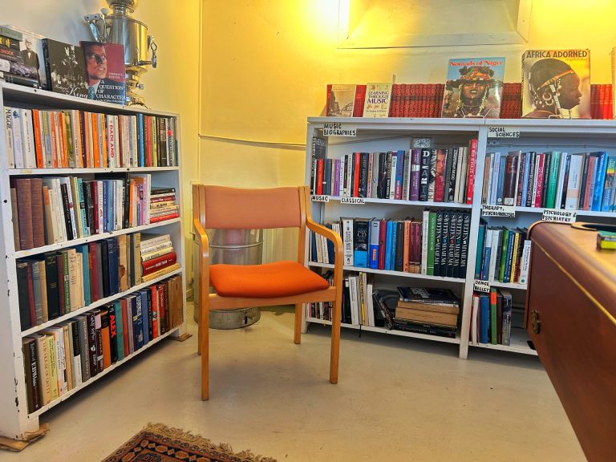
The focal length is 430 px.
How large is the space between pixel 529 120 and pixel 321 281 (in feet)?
3.93

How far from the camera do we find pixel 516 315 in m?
2.44

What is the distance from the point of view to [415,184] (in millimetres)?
2227

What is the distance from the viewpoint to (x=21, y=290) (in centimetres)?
140

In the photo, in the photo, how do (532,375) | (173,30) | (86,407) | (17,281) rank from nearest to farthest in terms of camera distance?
1. (17,281)
2. (86,407)
3. (532,375)
4. (173,30)

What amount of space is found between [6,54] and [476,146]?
1.90 m

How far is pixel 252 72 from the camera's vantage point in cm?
276

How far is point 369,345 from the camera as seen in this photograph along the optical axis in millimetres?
2326

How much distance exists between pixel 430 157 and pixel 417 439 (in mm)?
1307

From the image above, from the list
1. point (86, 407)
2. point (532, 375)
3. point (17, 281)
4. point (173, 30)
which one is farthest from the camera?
point (173, 30)

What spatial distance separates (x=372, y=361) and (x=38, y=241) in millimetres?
1521

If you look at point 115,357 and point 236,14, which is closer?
point 115,357

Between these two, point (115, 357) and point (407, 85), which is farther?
point (407, 85)

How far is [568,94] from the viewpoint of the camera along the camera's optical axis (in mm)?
2012

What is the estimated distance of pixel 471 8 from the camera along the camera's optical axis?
93.4 inches

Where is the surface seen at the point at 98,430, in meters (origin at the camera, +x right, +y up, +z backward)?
(-0.73, -0.69, -1.51)

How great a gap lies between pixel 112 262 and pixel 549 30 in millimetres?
2419

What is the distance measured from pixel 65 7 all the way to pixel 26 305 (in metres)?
1.25

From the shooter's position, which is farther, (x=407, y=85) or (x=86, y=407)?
(x=407, y=85)

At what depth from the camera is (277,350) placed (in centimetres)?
220

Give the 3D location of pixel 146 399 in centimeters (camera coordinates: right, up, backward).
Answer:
(-64, -67, -172)

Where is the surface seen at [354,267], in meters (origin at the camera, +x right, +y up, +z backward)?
(0.25, -0.20, -2.34)

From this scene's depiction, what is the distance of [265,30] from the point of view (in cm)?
270
